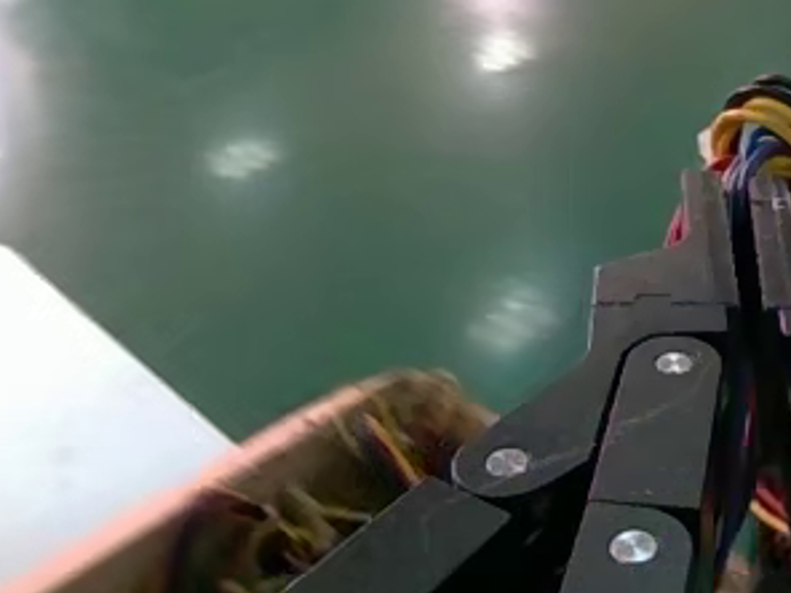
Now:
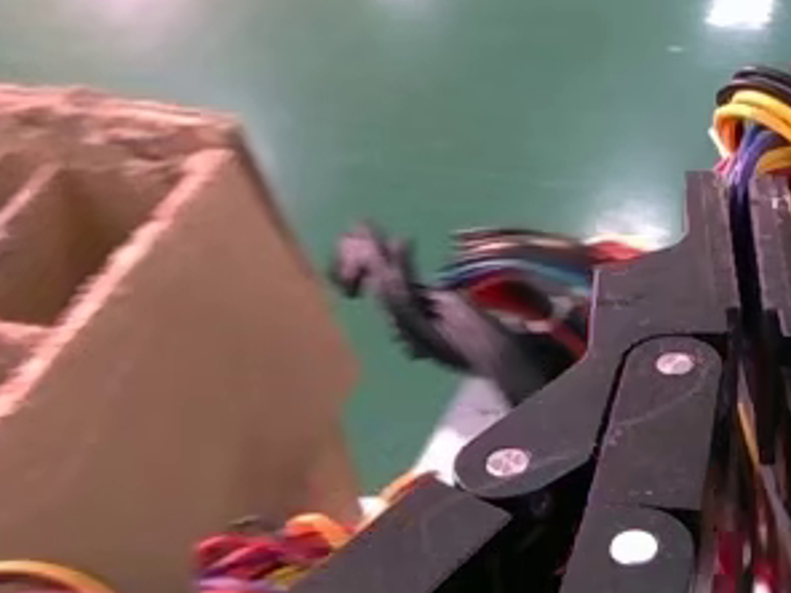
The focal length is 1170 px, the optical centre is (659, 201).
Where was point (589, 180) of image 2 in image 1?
out of view
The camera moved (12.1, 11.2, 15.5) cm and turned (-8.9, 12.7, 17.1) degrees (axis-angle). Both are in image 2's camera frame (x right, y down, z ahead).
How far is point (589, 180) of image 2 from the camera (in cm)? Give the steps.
Match in image 1: out of view, so can't triangulate
Estimated depth ≈ 196.6 cm
